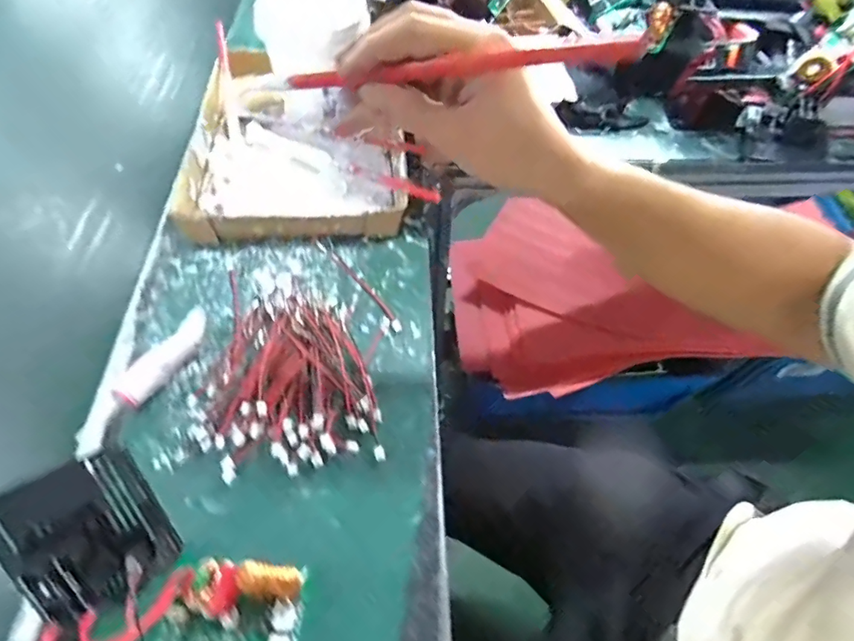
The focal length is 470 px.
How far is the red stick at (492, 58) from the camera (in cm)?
24.9
